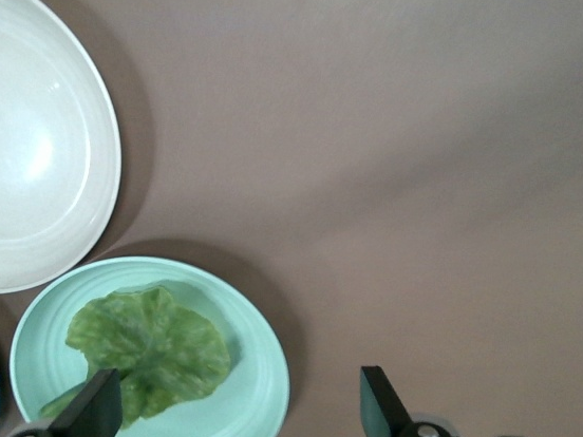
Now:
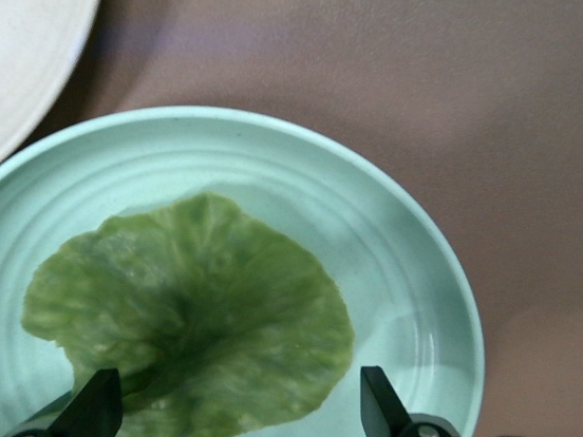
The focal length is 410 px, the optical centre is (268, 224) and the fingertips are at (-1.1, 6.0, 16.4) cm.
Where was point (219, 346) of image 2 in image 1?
[163, 359]
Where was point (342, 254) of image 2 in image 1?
[225, 317]
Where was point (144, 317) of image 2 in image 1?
[126, 342]
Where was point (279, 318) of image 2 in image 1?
[190, 347]
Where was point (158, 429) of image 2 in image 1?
[130, 401]
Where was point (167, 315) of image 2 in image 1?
[137, 341]
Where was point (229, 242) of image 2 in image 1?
[167, 312]
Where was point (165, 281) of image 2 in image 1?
[137, 325]
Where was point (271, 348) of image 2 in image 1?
[189, 362]
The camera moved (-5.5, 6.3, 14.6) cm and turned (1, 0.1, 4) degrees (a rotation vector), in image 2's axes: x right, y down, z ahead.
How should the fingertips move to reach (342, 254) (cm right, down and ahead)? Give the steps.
Same point in image 1: (225, 317)
Lens distortion: small
With the camera's turn undone = (225, 317) rotated by (-1, -0.1, -4) degrees = (231, 327)
Parallax in x = 231 - 342 = -111 px
Pixels from centre = 231 - 268 = -37 px
Depth = (focal length * move right - pixels from centre * move ahead) / parallax = (410 * (-5.5) - (-37) * 14.6) / (-111) = (-2255 - (-540.2)) / (-111) = -1714.8 / (-111) = 15.4 cm
Right of the camera = (x - centre x) * depth / focal length = (342 - 268) * 15.4 / 410 = 2.8 cm
Down from the camera = (y - centre y) * depth / focal length = (254 - 224) * 15.4 / 410 = 1.1 cm
Offset = (right, down, depth) - fingertips = (2.8, 1.1, 15.4) - (-1.1, 6.0, 16.4) = (3.9, -4.9, -1.0) cm
Between the fingers? no
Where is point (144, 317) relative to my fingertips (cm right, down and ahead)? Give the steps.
Same point in image 1: (126, 342)
Lens distortion: small
With the camera's turn undone = (126, 342) rotated by (-1, -0.1, -4) degrees = (133, 360)
Parallax in y = 360 - 317 = 43 px
Pixels from centre = 360 - 224 = 136 px
Depth = (focal length * move down - pixels from centre * move ahead) / parallax = (410 * 6.3 - 136 * 14.6) / 43 = (2583 - 1985.6) / 43 = 597.4 / 43 = 13.9 cm
Right of the camera = (x - centre x) * depth / focal length = (144 - 268) * 13.9 / 410 = -4.2 cm
Down from the camera = (y - centre y) * depth / focal length = (317 - 224) * 13.9 / 410 = 3.2 cm
Offset = (right, down, depth) - fingertips = (-4.2, 3.2, 13.9) - (-1.1, 6.0, 16.4) = (-3.1, -2.8, -2.5) cm
Between the fingers? no
